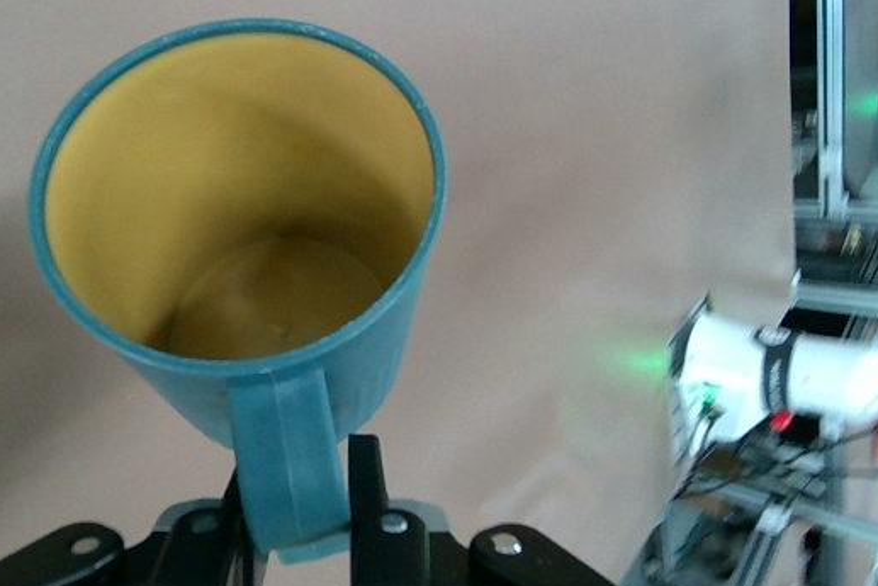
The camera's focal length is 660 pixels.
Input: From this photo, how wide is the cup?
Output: 0.072 m
